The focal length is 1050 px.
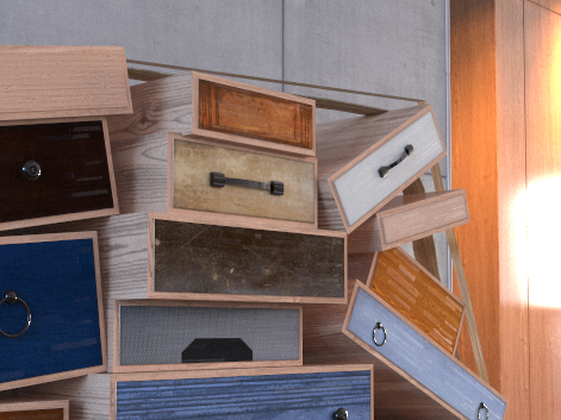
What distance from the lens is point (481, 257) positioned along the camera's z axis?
501 centimetres

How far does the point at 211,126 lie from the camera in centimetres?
194

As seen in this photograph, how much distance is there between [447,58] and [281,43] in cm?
89

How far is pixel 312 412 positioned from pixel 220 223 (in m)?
0.47

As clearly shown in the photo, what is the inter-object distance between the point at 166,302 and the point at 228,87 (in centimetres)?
41

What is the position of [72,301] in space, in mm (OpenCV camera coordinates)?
(-354, 157, 1808)

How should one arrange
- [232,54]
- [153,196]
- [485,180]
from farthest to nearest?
[485,180] > [232,54] > [153,196]

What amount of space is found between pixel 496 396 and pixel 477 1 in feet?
9.69

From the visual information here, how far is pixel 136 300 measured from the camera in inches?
74.5

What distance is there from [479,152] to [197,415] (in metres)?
3.41

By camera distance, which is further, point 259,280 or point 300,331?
point 300,331

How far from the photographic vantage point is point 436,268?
8.82ft

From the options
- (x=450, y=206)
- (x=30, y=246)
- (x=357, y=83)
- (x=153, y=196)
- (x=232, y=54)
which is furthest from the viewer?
(x=357, y=83)

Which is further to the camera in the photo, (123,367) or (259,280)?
(259,280)

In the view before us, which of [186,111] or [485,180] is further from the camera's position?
[485,180]

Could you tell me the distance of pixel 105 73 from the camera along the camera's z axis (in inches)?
73.1

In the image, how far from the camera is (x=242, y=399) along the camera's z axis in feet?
6.53

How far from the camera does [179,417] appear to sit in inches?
74.0

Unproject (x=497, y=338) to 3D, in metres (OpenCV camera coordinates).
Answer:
(1.02, 0.61, 4.91)

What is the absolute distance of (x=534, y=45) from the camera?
5.33 meters

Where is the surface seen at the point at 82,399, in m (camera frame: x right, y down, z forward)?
(-0.34, 0.33, 1.83)

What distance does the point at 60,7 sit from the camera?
8.76 ft

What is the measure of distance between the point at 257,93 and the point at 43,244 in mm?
517
